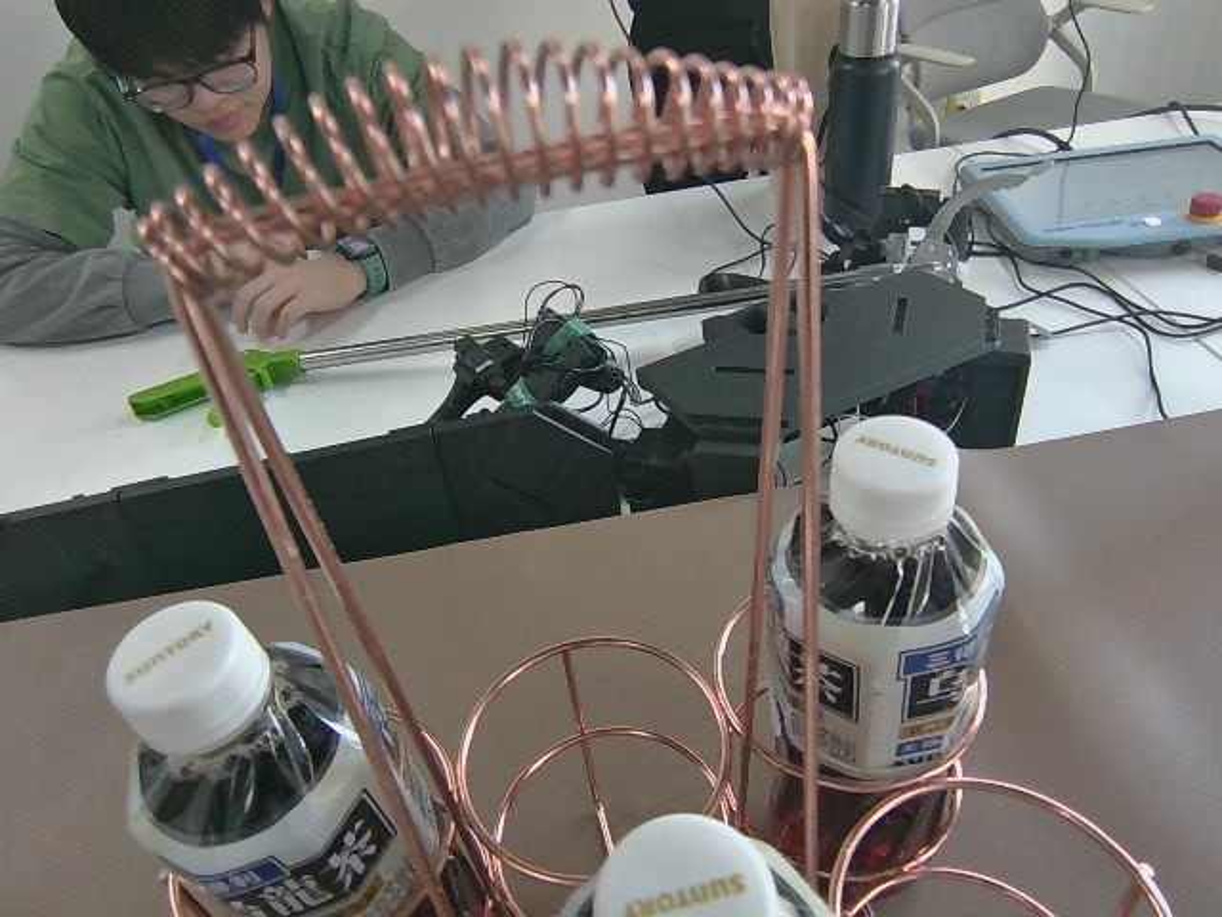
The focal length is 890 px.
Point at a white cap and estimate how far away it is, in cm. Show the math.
Location: (188, 677)
Opposite edges: (144, 622), (236, 734)
Size in pixels = √((236 − 144)² + (734 − 622)²) = 145 px
Actual size ≈ 3.3 cm
Distance = focal length × actual size ÷ size in pixels = 890 × 3.3 ÷ 145 = 20.3 cm
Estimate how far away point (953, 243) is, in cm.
79.8
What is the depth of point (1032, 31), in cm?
209.6
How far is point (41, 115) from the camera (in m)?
0.991
